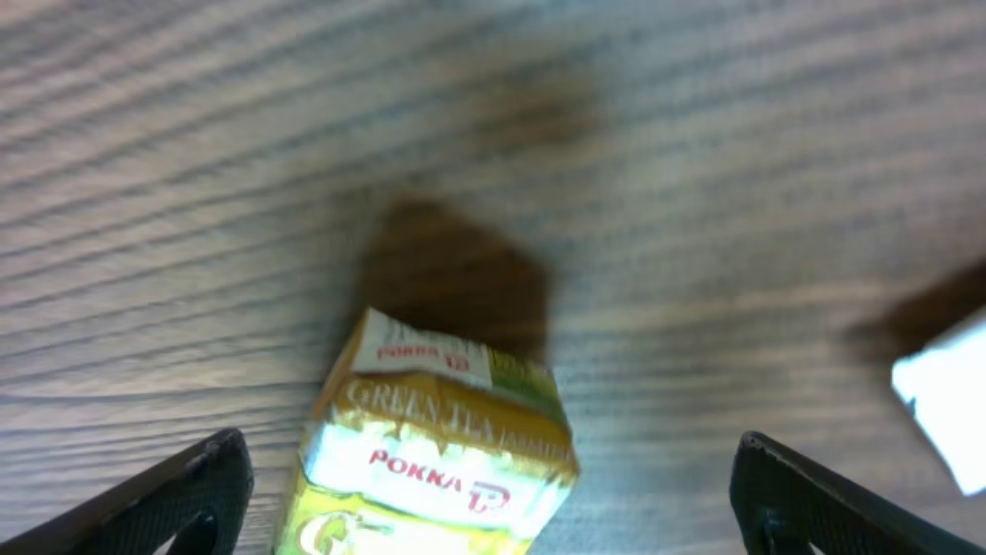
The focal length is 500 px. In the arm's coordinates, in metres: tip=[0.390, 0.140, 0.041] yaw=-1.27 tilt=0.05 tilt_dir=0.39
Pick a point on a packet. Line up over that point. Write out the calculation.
Packet: at (439, 467)
Going straight down, the gripper lands at: (487, 447)
Gap right in the picture ≈ -0.009 m
Gap up in the picture ≈ -0.003 m
Picture right, in the arm's axes = (cos(yaw), sin(yaw)) = (cos(-1.27), sin(-1.27)) = (0.296, -0.955)
Picture up, in the arm's axes = (-sin(yaw), cos(yaw)) = (0.955, 0.296)
Move = gap right × picture right + gap up × picture up = -0.009 × (0.296, -0.955) + (-0.003) × (0.955, 0.296) = (-0.006, 0.008) m
New position = tip + move = (0.390, 0.140) + (-0.006, 0.008) = (0.384, 0.148) m
Distance to move = √((-0.006)² + 0.008²) = 0.010 m
Lined up before moving (within 0.02 m)? 0.010 < 0.02, so yes
